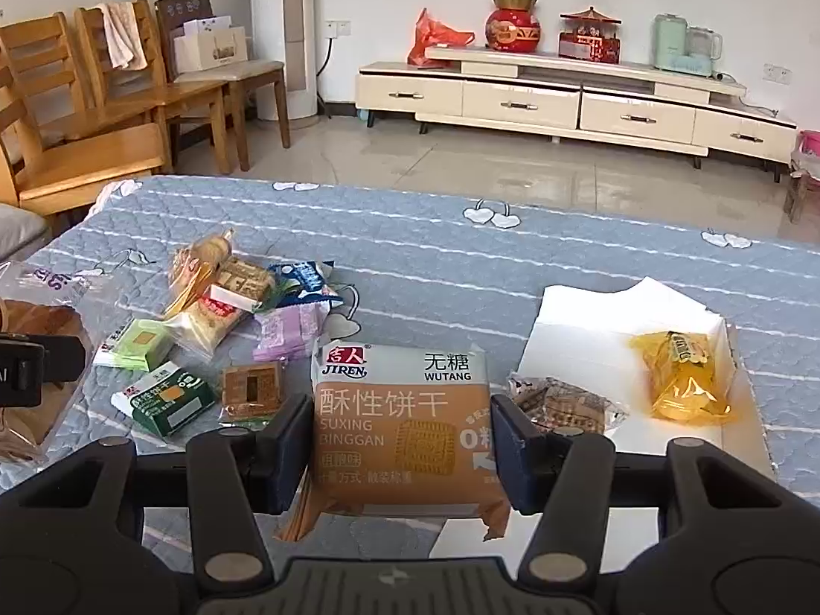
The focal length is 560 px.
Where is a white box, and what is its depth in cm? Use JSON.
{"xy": [208, 48], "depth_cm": 214.1}
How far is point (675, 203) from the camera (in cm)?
192.4
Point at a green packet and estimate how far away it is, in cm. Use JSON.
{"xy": [163, 400], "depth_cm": 34.4}
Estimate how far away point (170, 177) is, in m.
0.787
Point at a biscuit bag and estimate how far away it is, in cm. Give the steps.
Position in the image: (402, 434)
Edges: (391, 347), (393, 516)
Apparent size = sqrt((393 - 391)**2 + (516 - 347)**2) = 169 px
Physical size ~ 3.8 cm
Distance from the camera = focal length * physical size / apparent size = 560 * 3.8 / 169 = 12.6 cm
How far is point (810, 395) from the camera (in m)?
0.348
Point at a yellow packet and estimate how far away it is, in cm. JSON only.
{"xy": [680, 360], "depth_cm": 33.1}
